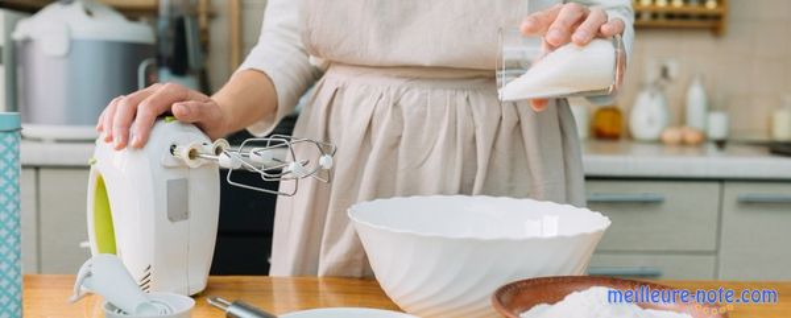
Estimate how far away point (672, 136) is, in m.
2.154
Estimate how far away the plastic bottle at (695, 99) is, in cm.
226.8
